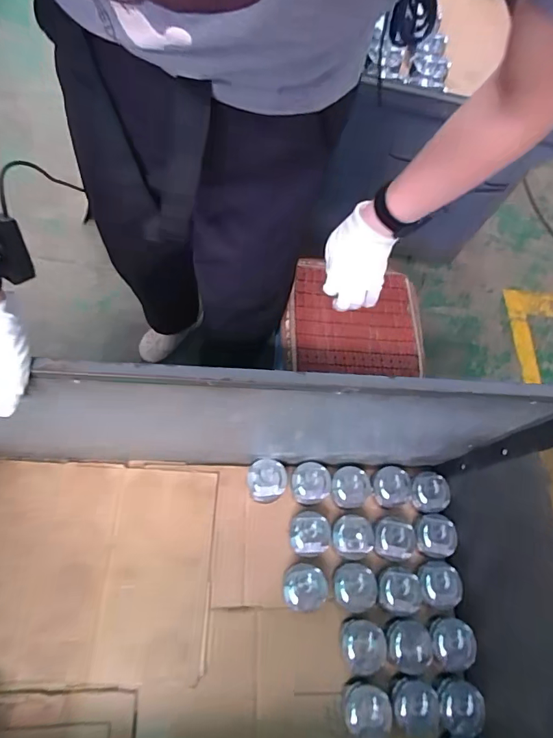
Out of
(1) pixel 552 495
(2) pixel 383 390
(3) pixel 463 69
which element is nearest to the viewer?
(2) pixel 383 390

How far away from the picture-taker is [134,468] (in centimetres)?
89.5

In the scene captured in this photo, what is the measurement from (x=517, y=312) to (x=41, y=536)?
1.591m

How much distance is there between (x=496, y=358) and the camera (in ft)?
4.719

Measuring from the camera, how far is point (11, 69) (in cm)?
146.8

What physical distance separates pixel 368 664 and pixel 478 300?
47.67 inches

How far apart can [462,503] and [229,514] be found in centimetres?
49.8

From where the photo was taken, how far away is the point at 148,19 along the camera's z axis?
24.8cm

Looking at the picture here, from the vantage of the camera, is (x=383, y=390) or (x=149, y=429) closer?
(x=383, y=390)

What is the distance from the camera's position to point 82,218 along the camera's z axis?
1328 mm

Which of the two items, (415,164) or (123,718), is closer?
(415,164)

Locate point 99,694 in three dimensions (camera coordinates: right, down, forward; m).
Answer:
(-0.302, 0.555, 0.724)

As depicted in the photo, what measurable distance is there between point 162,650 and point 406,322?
0.769 metres

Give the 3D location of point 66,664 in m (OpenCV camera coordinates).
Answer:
(-0.369, 0.518, 0.743)

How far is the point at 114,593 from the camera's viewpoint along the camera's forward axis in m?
0.795

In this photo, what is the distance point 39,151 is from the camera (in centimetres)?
154.4

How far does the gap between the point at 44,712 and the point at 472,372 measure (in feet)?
4.420

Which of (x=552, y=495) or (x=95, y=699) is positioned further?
(x=552, y=495)

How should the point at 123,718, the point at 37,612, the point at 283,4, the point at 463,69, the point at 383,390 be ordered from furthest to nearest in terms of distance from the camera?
1. the point at 463,69
2. the point at 37,612
3. the point at 123,718
4. the point at 383,390
5. the point at 283,4

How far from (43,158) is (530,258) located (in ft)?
6.197

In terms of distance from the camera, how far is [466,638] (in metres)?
0.785

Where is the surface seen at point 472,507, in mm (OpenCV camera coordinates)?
(422, 299, 912)

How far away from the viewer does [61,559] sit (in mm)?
838
